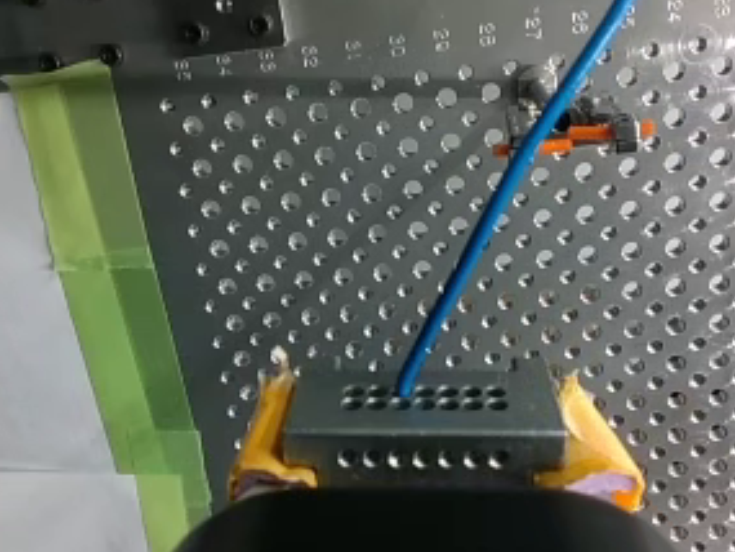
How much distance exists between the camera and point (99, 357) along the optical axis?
0.419 metres

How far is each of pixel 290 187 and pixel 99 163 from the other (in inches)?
3.67

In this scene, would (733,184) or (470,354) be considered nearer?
(733,184)

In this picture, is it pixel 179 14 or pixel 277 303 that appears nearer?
pixel 179 14

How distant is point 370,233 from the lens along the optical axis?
0.379 meters

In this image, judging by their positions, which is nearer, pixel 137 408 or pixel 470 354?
pixel 470 354

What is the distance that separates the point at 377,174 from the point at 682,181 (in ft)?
0.461

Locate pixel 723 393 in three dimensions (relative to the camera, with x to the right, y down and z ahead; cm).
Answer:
(18.0, 5.9, 38.3)

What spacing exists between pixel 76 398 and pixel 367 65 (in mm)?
238

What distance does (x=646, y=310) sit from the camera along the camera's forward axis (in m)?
0.371

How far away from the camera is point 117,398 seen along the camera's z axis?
1.397 ft

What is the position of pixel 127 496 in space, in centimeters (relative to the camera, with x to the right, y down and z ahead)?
(-13.5, 12.5, 44.6)

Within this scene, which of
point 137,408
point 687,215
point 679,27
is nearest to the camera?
point 679,27

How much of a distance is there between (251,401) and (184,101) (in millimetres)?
156

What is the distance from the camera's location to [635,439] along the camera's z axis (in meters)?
0.398

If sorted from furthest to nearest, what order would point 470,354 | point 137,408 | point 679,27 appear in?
point 137,408 → point 470,354 → point 679,27

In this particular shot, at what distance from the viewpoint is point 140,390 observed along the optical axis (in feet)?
1.386

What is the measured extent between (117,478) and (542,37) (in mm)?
324

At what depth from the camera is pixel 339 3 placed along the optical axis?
0.347m

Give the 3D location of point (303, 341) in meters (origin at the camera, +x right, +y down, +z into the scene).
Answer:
(-0.033, 0.034, 0.400)

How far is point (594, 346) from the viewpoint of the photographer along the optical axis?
380 millimetres

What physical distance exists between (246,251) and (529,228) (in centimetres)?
14.0

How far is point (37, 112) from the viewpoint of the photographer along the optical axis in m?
0.382
